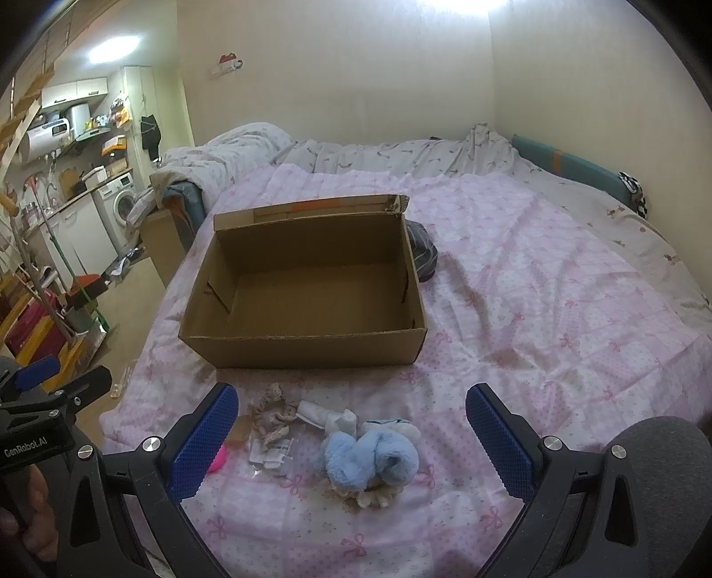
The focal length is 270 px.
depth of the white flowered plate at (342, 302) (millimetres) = not found
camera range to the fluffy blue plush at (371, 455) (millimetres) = 180
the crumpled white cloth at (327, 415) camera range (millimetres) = 265
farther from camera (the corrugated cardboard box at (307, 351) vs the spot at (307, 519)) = corrugated cardboard box at (307, 351)
